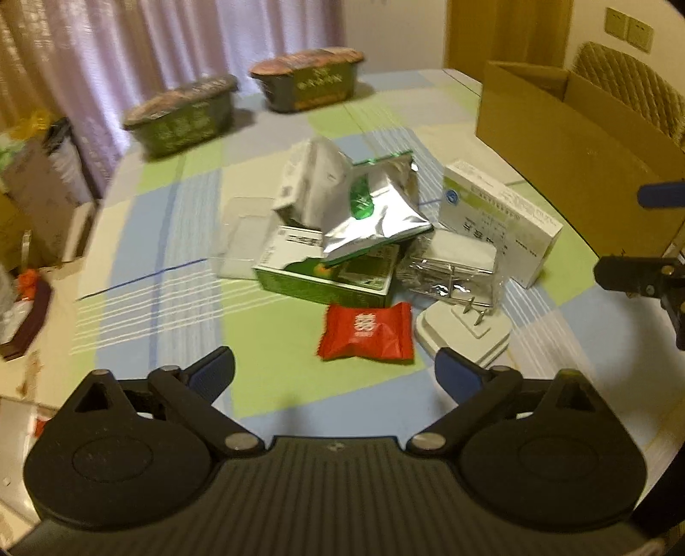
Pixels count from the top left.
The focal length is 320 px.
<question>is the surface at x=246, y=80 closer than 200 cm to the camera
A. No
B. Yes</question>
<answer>B</answer>
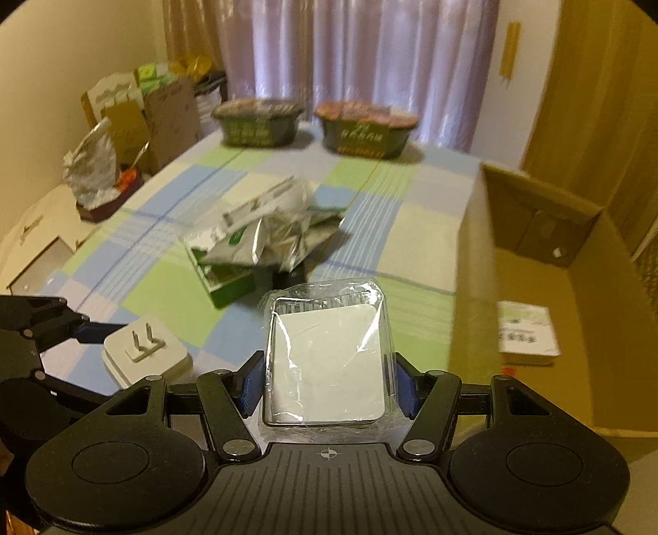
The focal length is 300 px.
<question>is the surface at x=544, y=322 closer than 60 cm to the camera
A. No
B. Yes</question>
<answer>B</answer>
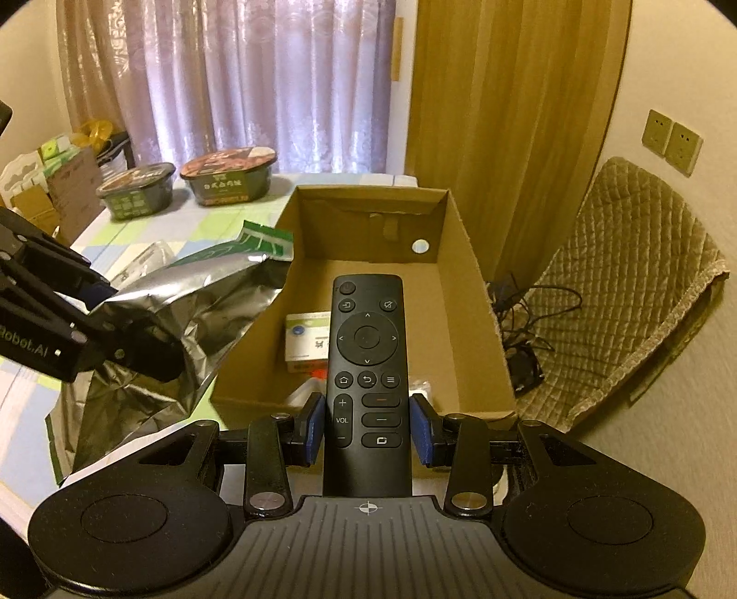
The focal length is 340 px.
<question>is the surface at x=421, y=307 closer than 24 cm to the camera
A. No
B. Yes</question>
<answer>A</answer>
